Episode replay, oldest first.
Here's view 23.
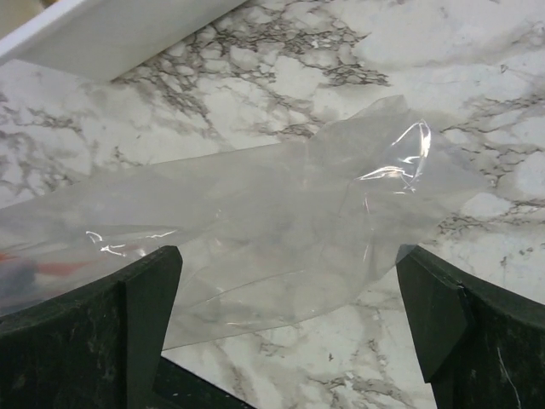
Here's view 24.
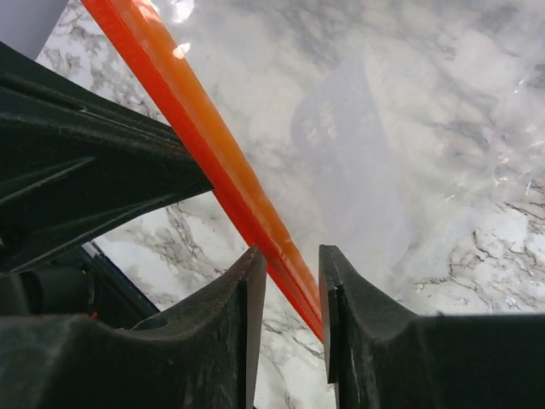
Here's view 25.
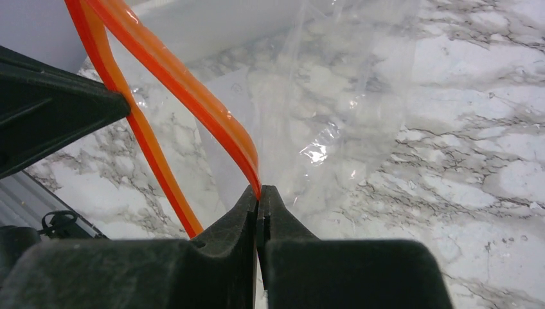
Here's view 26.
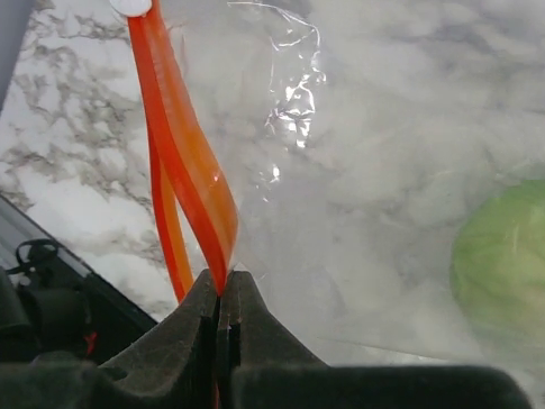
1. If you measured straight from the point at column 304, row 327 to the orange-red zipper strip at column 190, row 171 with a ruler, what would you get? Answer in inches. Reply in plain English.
Roughly 10.6 inches.
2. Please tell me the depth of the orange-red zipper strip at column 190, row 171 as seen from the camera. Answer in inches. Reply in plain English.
4.9 inches.
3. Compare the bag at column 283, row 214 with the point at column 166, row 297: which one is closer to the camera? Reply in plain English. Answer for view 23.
The point at column 166, row 297 is closest.
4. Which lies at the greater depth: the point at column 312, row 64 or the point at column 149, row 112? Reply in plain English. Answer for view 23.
The farther one is the point at column 149, row 112.
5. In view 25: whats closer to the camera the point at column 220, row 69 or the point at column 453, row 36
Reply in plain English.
Going with the point at column 453, row 36.
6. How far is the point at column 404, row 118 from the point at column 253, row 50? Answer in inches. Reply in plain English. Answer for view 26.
Somewhere around 5.6 inches.
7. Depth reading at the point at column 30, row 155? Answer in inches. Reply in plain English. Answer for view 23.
Close to 21.3 inches.
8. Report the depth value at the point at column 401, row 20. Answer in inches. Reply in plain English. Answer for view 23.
It's 14.0 inches away.
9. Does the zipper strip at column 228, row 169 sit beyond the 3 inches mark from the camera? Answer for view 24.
yes
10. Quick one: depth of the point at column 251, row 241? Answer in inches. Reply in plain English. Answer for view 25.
Roughly 3.0 inches from the viewpoint.
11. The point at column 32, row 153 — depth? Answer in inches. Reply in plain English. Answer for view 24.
Depth: 4.4 inches.
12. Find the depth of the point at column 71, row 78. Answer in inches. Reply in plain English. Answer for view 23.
Roughly 20.2 inches from the viewpoint.
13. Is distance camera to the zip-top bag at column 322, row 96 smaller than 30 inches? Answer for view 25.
yes
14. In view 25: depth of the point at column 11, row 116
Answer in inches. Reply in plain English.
Roughly 5.5 inches.
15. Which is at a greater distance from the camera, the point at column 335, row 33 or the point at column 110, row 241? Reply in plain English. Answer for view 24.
The point at column 110, row 241 is deeper.
